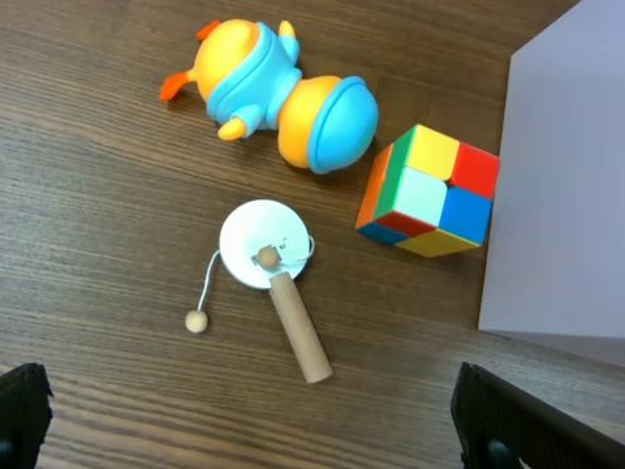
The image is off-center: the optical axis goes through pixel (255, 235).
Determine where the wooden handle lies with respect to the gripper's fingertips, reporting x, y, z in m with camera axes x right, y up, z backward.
0.021, -0.006, -0.128
